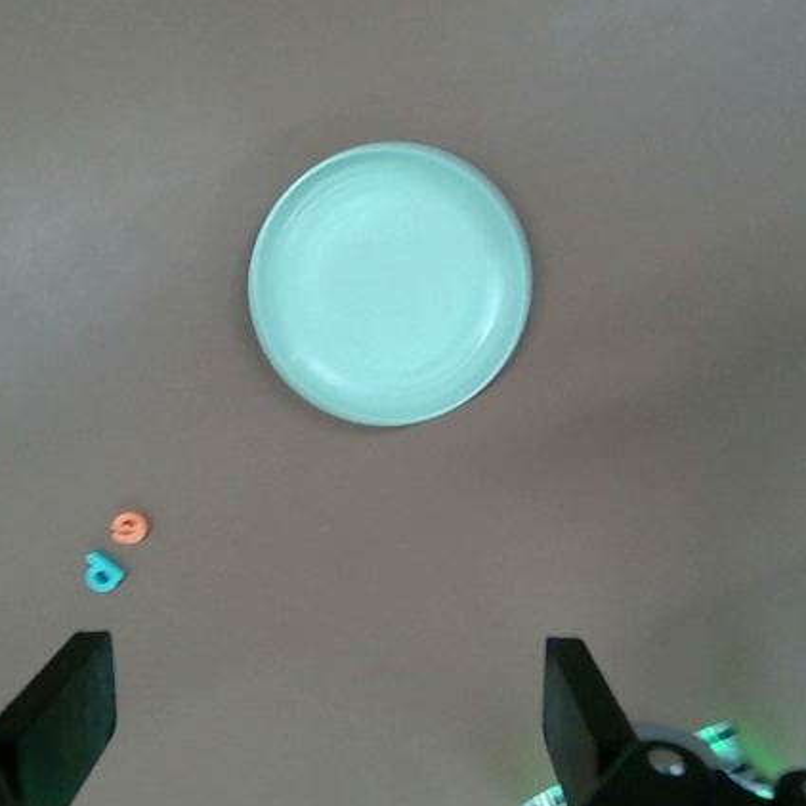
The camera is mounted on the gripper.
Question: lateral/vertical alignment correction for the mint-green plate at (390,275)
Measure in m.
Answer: Jog 0.02 meters to the right and 0.10 meters up.

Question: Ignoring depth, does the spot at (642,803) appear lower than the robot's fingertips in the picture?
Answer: Yes.

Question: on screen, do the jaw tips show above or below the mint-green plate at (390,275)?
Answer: The jaw tips appear below the mint-green plate at (390,275) in the frame.

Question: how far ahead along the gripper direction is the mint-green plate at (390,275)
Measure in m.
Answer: Close to 0.40 meters.

